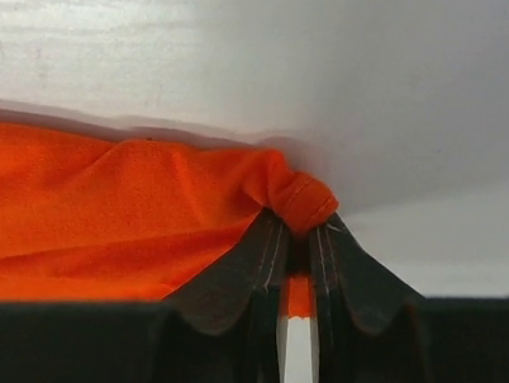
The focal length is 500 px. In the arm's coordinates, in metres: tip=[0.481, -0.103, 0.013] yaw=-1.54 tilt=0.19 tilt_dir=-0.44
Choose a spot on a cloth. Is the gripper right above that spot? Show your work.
Cloth: pixel (18, 212)
Going straight down, the gripper lands at: (291, 203)
Offset right in the image ≈ -0.073 m
Offset up in the image ≈ 0.011 m
Image right, in the arm's axes = (cos(yaw), sin(yaw)) = (cos(-1.54), sin(-1.54)) = (0.031, -1.000)
Image up, in the arm's axes = (-sin(yaw), cos(yaw)) = (1.000, 0.031)
Move = offset right * image right + offset up * image up = -0.073 * (0.031, -1.000) + 0.011 * (1.000, 0.031) = (0.009, 0.073) m
Goal = tip + move = (0.481, -0.103) + (0.009, 0.073) = (0.490, -0.030) m
Distance to move = sqrt(0.009^2 + 0.073^2) = 0.074 m
Lined up (within 0.02 m)? 0.074 >= 0.02, so no
